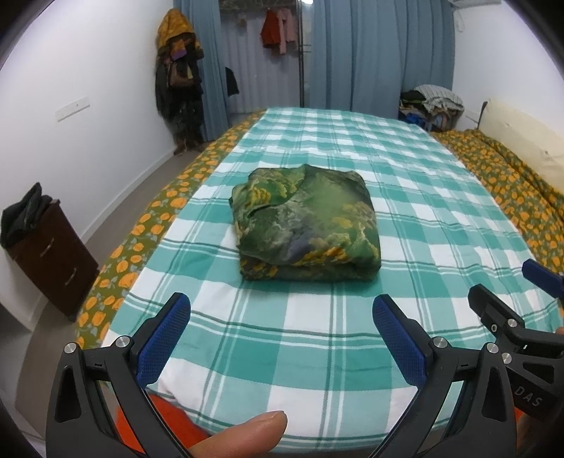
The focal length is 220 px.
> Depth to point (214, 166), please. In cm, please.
81.7 cm
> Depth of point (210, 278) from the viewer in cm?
37.8 cm
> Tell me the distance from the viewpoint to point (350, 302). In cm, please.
33.8 cm
